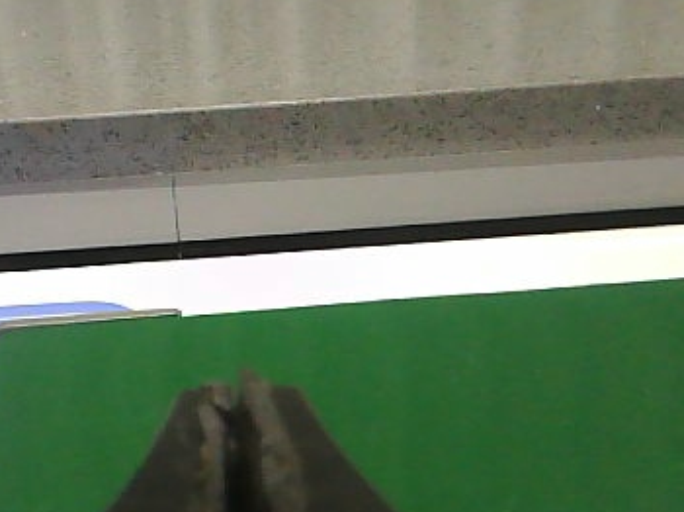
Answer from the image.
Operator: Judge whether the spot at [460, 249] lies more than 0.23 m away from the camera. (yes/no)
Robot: Yes
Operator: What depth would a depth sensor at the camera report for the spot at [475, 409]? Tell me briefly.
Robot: Close to 0.328 m.
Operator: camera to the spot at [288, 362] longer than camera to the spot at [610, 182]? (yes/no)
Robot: No
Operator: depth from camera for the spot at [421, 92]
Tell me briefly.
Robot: Close to 0.547 m.
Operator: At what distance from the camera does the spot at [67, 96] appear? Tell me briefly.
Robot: Around 0.562 m.
